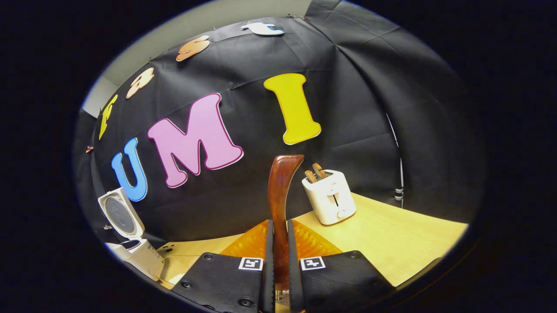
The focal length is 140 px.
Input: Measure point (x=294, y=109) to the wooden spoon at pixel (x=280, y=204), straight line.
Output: Best guess: 47.2 cm.
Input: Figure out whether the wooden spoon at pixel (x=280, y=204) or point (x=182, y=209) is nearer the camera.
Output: The wooden spoon at pixel (x=280, y=204), I think.
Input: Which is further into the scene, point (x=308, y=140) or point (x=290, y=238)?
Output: I'd go with point (x=308, y=140).
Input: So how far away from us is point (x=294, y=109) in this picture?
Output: It's 50.2 cm away.
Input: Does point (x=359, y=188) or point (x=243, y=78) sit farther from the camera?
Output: My answer is point (x=359, y=188).
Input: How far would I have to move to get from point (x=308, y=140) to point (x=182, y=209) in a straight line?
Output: 65.1 cm
